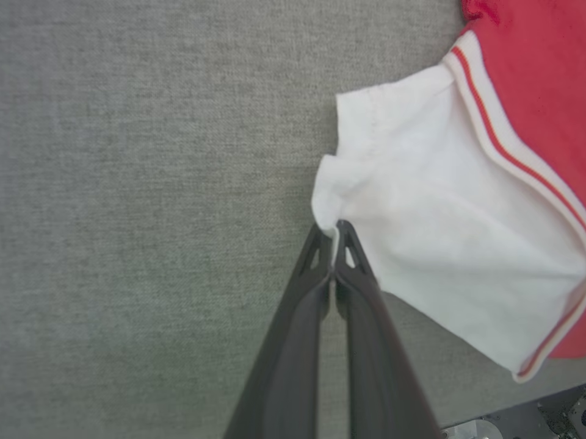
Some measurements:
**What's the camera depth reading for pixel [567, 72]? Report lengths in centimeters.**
12.0

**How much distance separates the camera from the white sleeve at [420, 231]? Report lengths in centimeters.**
11.0

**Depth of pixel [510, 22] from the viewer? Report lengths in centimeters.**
11.4

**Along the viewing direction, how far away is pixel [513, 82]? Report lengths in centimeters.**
11.5

